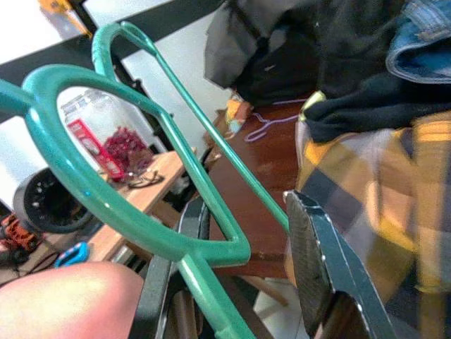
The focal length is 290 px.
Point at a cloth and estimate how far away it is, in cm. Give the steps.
Pixel: (387, 102)
Edge pixels: (372, 76), (382, 127)
Apparent size = √((382 - 372)² + (127 - 76)²) = 52 px
Actual size ≈ 4.8 cm
Distance = focal length × actual size / apparent size = 290 × 4.8 / 52 = 26.8 cm
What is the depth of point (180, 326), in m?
0.070
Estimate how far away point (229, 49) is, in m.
0.816
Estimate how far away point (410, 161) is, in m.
0.235
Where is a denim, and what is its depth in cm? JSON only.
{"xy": [418, 56], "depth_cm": 23.5}
